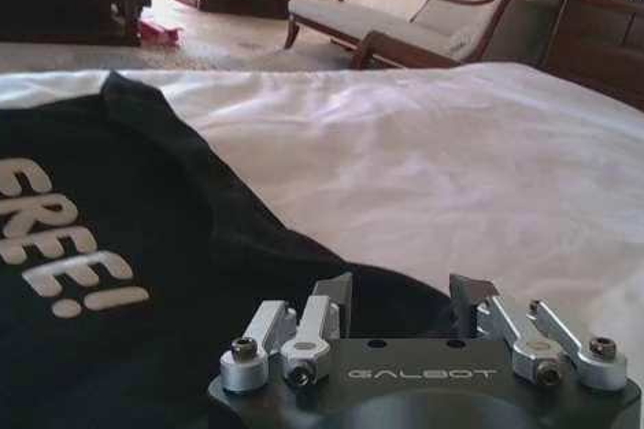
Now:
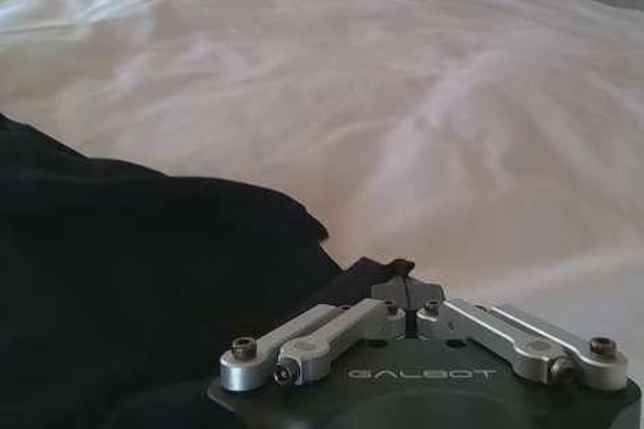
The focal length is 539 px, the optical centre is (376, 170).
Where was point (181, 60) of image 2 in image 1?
[395, 174]
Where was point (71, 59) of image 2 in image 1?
[304, 154]
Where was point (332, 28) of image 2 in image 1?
[540, 169]
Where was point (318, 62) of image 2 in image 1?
[524, 203]
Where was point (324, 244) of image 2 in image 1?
hidden
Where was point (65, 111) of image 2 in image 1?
[291, 201]
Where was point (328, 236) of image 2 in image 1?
hidden
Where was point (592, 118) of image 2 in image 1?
out of view
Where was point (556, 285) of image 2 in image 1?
out of view
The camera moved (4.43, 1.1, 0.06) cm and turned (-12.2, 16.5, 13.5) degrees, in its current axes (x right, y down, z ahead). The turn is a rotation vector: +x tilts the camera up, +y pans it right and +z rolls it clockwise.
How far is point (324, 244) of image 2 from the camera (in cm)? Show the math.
In image 1: hidden, so can't triangulate
Depth by eye ≈ 35.2 cm
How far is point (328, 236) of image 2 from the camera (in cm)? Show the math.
In image 1: hidden, so can't triangulate
Depth by eye ≈ 35.6 cm
